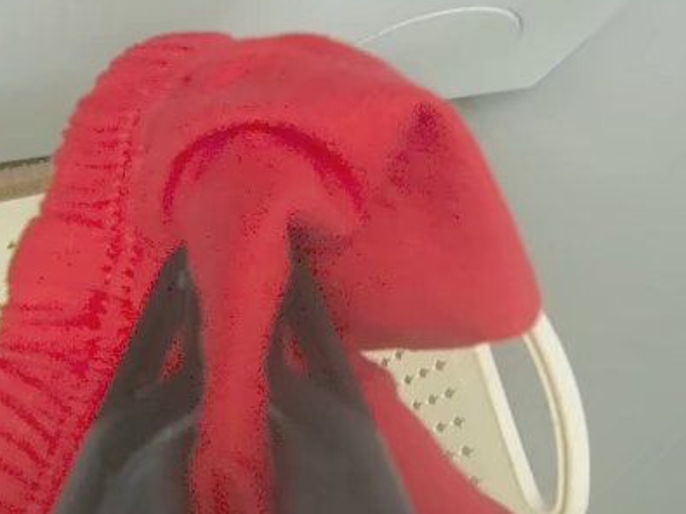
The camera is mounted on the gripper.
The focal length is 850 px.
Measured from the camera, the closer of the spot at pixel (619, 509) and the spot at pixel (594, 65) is the spot at pixel (619, 509).
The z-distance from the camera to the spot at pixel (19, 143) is 17.8 inches.
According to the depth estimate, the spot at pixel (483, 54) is 20.0 inches from the camera.
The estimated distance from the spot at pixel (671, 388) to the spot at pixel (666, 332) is 1.4 inches.
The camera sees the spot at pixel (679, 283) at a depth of 22.8 inches.
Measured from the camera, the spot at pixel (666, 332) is 22.2 inches away.
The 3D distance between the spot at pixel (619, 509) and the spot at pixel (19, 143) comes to 15.7 inches.
